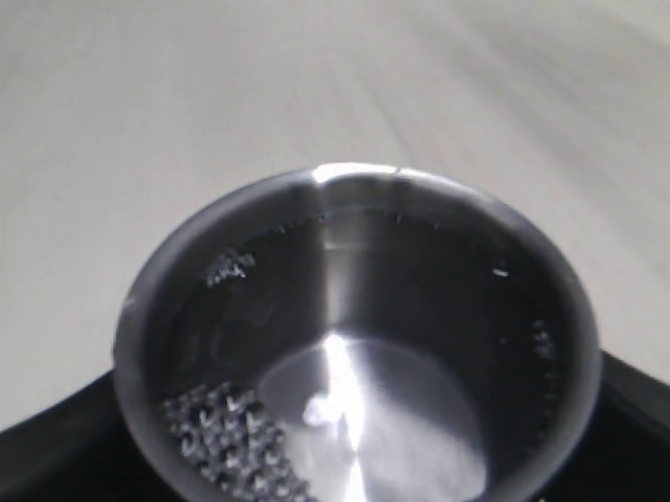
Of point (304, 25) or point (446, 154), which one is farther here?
point (304, 25)

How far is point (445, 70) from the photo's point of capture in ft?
1.074

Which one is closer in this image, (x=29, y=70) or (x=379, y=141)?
(x=379, y=141)

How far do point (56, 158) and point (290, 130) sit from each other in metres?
0.123

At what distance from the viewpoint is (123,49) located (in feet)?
1.225

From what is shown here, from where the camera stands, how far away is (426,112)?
0.290 metres

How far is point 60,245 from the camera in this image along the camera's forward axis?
0.221 metres

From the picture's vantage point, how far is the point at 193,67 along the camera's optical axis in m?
0.347

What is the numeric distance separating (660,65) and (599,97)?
6.4 cm

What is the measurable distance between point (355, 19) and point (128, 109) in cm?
19.0

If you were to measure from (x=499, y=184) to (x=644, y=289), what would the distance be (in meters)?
0.074

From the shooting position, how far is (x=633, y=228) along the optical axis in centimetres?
21.1

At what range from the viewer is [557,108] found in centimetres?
28.5

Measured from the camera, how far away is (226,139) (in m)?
0.278

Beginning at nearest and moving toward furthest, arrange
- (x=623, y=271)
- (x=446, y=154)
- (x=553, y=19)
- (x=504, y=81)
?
(x=623, y=271)
(x=446, y=154)
(x=504, y=81)
(x=553, y=19)

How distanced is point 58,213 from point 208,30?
0.216 meters

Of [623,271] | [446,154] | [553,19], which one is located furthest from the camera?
[553,19]

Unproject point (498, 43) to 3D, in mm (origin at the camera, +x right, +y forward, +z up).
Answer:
(112, 353, 127)

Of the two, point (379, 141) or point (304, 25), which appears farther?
point (304, 25)

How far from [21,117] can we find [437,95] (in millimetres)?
243

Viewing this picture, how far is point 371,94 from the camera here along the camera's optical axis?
1.012 ft

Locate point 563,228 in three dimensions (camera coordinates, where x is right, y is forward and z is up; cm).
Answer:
(9.4, 21.3, 0.1)

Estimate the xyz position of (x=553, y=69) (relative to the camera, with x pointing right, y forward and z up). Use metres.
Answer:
(0.135, 0.320, 0.099)
